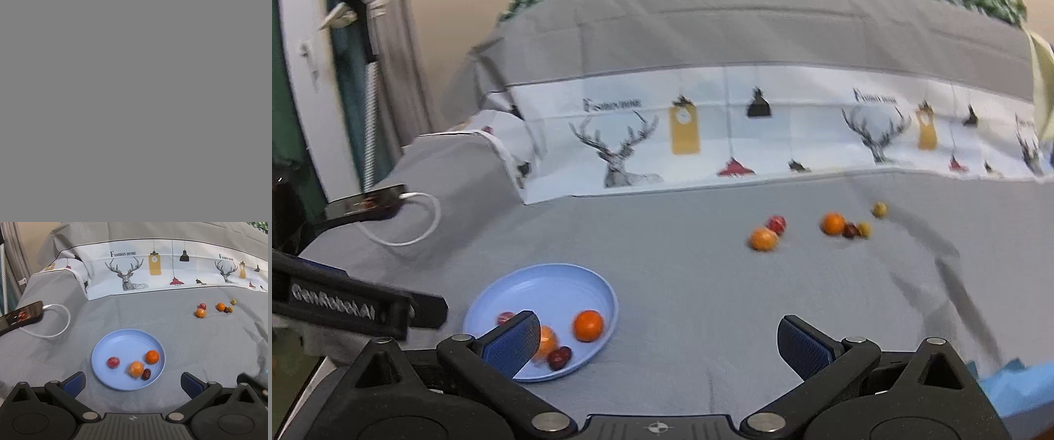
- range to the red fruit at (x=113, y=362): 37.8 centimetres
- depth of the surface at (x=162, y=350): 40.0 centimetres
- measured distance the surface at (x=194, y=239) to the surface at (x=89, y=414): 85.8 centimetres
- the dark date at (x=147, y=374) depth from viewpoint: 35.6 centimetres
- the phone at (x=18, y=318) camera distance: 28.4 centimetres
